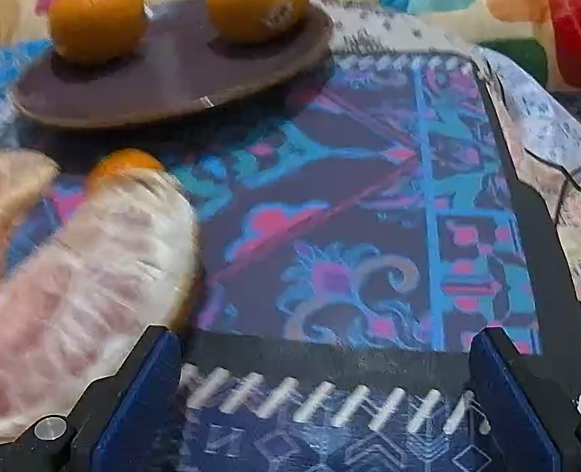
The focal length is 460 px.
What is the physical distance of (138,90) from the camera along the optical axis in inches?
9.70

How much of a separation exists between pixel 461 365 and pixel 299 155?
11.4cm

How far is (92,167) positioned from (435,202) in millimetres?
154

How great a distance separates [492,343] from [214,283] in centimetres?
9.2

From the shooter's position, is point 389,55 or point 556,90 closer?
point 389,55

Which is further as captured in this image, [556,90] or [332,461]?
[556,90]

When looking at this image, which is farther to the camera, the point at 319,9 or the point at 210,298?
the point at 319,9

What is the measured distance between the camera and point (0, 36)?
606 mm

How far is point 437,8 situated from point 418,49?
26.8 centimetres

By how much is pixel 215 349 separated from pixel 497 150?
148 millimetres

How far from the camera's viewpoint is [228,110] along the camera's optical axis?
0.230 meters

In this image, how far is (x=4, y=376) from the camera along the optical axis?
0.335 ft

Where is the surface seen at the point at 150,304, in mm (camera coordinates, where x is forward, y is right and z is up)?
(122, -38, -19)

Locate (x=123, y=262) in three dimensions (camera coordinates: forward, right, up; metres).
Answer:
(0.127, -0.048, -0.008)

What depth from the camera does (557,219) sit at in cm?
36.6

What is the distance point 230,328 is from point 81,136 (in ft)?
0.480

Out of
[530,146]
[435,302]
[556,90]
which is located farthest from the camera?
[556,90]

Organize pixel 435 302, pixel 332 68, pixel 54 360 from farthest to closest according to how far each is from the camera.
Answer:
pixel 332 68 > pixel 435 302 > pixel 54 360

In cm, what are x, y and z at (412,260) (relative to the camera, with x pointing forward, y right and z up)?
(15.5, 4.1, -0.8)

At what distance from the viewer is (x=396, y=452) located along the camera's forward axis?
0.111 metres

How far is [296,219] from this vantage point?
0.568 feet

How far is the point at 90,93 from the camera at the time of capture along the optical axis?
24.9cm

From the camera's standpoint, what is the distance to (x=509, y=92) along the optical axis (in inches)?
17.13
